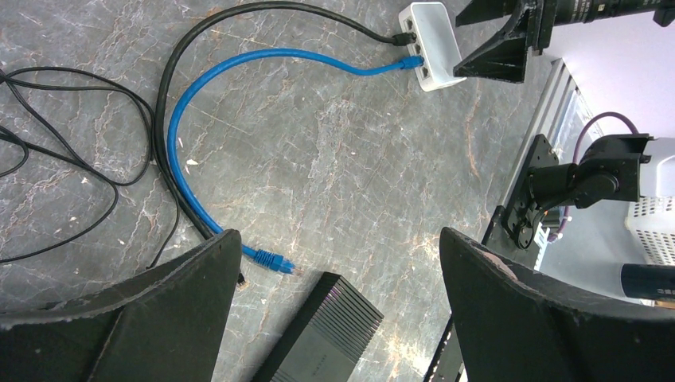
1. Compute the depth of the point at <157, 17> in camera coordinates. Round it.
11 inches.
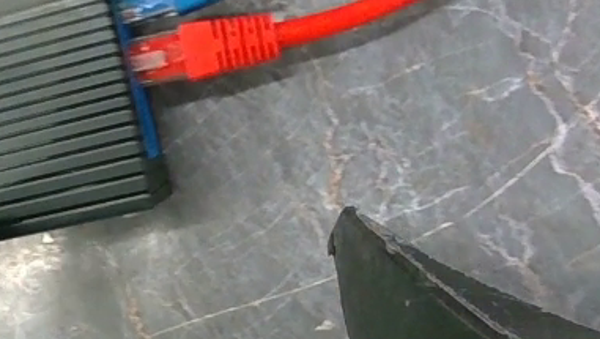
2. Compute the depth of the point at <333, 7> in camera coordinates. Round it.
7 inches.
